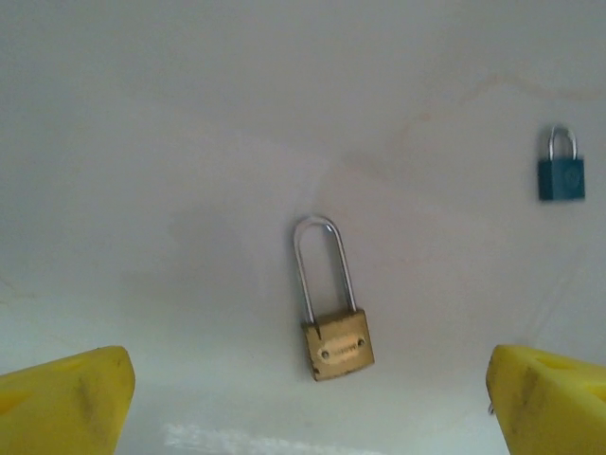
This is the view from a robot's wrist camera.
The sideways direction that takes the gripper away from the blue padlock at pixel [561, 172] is left.
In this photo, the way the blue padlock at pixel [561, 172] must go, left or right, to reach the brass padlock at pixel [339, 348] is left.
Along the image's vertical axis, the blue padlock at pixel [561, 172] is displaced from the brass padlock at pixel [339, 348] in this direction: up.
